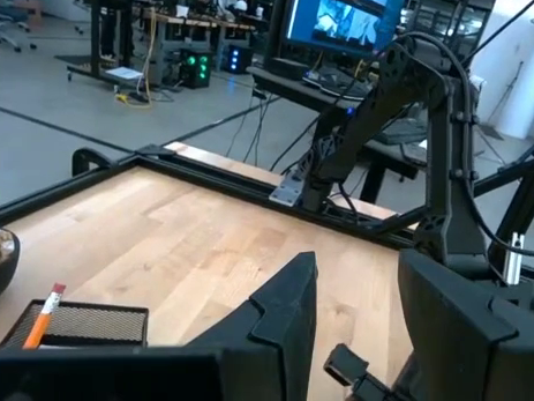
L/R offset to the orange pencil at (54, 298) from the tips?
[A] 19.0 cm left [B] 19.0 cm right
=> A
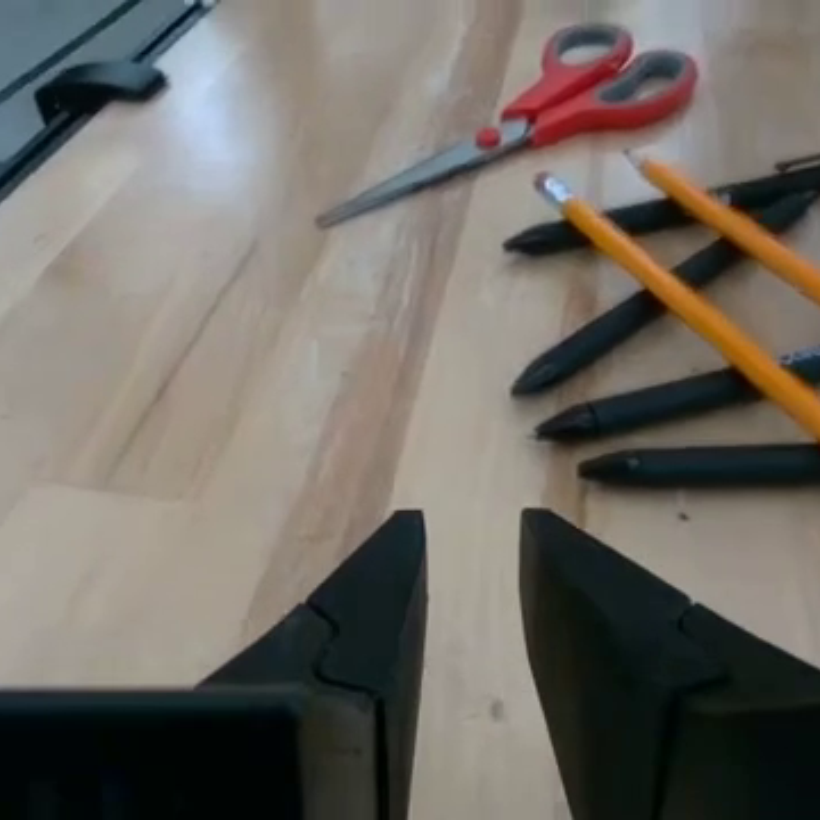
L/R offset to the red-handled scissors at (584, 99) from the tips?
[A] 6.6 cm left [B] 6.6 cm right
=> B
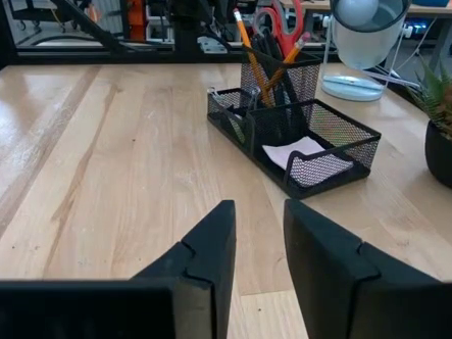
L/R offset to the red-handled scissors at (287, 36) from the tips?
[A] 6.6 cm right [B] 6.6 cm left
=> A
